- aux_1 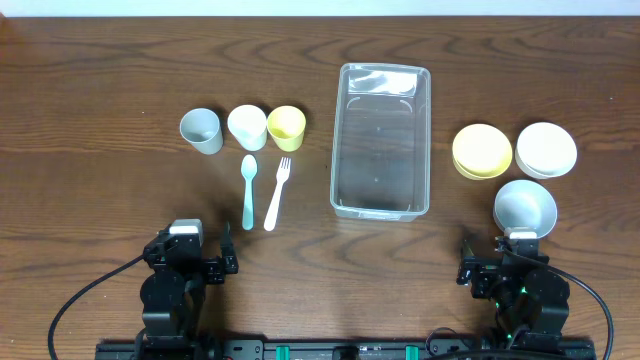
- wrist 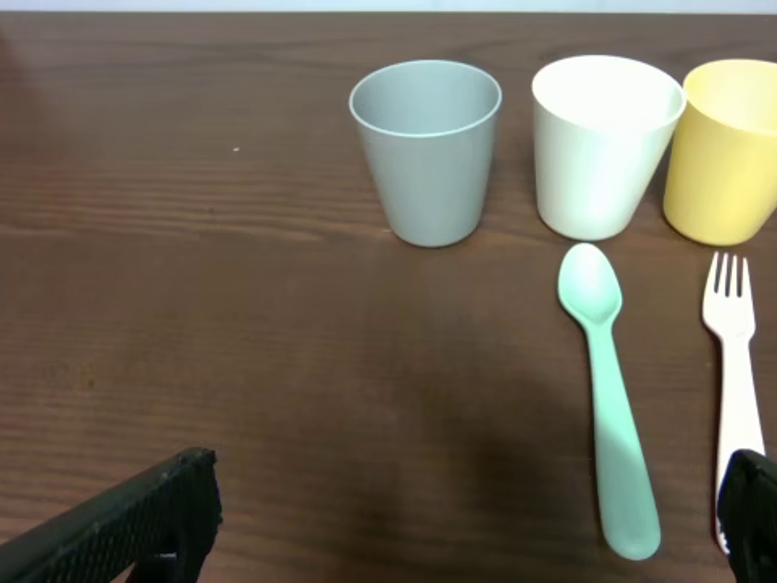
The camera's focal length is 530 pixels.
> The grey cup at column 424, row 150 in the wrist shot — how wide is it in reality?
The grey cup at column 424, row 150 in the wrist shot is approximately 6.7cm in width.
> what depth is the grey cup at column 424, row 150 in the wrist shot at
The photo places the grey cup at column 424, row 150 in the wrist shot at a depth of 24.8cm.
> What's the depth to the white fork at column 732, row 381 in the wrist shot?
Seen from the camera, the white fork at column 732, row 381 in the wrist shot lies at a depth of 24.4cm.
